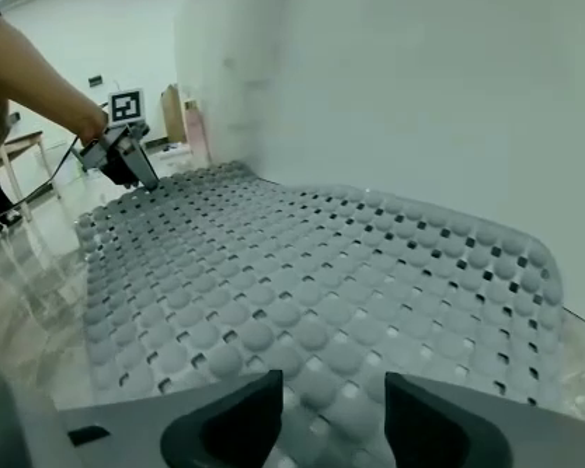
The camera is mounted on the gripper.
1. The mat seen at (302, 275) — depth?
~18.6 centimeters
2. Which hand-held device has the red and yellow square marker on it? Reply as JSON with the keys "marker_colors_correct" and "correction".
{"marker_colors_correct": false, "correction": "The square marker on the hand-held device at the left is black and white, not red and yellow."}
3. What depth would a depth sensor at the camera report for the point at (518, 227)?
~14.0 centimeters
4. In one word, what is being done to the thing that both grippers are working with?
Lifting
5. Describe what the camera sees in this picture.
A grey, bumpy mat with many small holes is being held up in front of the camera, with the dark tips of a gripper at the bottom edge. On the left, a person's arm holds another gripper device with a black-and-white square marker on it, gripping the far corner of the mat. Behind are a pale wall and part of a wooden piece of furniture.
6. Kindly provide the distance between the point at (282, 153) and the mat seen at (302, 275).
~28.0 centimeters
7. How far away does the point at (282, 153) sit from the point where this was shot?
~39.3 centimeters
